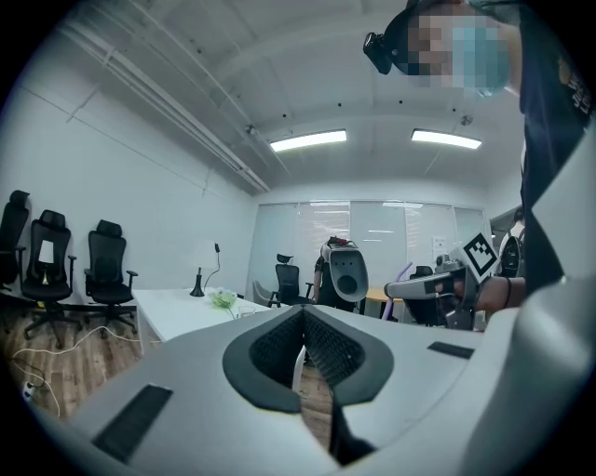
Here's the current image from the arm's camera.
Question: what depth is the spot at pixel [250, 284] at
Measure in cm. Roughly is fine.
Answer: 317 cm

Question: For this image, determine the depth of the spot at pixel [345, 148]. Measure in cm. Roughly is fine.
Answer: 275 cm

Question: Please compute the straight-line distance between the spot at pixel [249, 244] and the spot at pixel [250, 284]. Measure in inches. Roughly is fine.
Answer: 38 in

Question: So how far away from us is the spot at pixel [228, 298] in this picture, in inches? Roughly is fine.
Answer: 28 in

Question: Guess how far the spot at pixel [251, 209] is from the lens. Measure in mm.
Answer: 3609 mm

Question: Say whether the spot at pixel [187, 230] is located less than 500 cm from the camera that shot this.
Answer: yes

